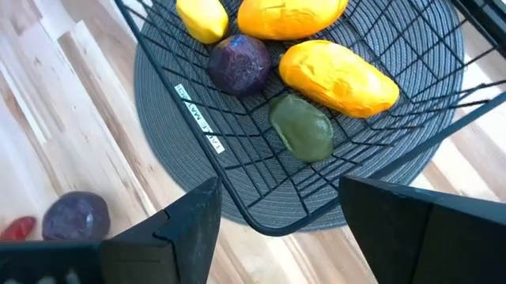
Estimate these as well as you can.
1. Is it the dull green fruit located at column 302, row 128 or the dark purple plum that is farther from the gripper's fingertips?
dark purple plum
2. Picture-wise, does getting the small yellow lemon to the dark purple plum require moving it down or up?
down
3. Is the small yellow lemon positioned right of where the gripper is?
no
